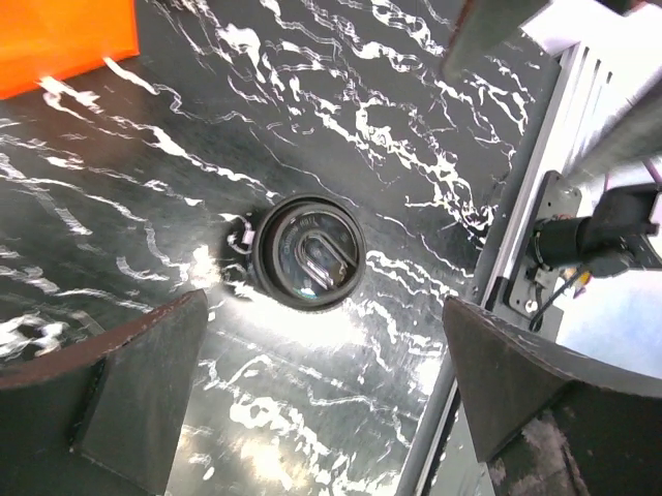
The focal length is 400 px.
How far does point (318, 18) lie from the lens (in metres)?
0.417

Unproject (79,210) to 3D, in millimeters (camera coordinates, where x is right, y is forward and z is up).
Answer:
(-204, 322, 33)

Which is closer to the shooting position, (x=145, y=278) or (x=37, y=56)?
(x=37, y=56)

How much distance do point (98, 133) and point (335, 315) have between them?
266 mm

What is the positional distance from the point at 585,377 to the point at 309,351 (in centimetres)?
33.6

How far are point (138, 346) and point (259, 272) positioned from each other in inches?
7.52

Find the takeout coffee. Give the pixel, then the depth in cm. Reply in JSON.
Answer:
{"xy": [308, 253], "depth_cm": 28.9}

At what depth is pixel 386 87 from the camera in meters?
0.447

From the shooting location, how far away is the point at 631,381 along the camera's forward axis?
0.073m

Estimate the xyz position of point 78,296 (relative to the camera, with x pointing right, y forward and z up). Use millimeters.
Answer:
(-203, 319, -35)

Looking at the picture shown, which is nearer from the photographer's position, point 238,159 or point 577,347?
point 238,159

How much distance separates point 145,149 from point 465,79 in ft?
1.249

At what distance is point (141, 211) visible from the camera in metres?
0.340

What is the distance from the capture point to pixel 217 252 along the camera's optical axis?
365mm

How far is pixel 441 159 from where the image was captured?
47.3 centimetres

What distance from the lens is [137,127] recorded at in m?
0.342

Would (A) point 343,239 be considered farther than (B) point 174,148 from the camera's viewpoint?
No

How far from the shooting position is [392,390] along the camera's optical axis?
43.1cm
